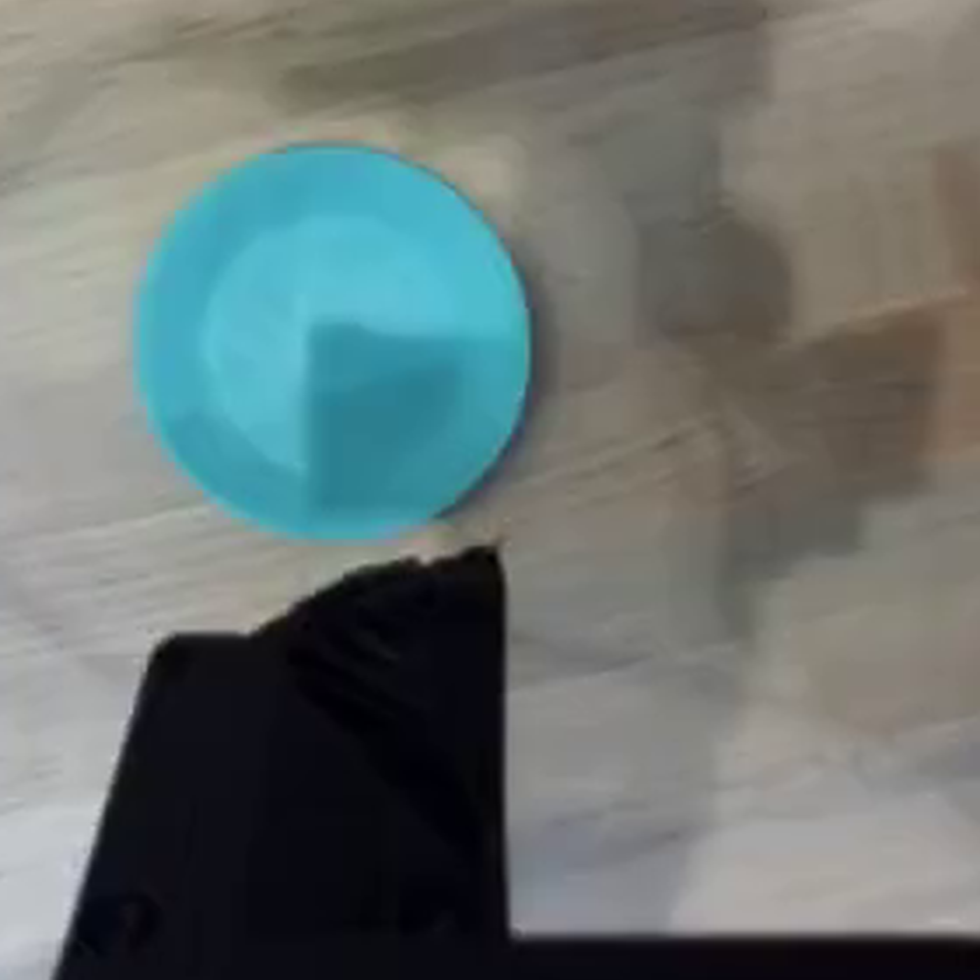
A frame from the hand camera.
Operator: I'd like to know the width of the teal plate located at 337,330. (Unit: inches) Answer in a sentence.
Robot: It's about 4.5 inches across.
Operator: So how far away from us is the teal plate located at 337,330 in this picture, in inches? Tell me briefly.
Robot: Close to 14.7 inches.
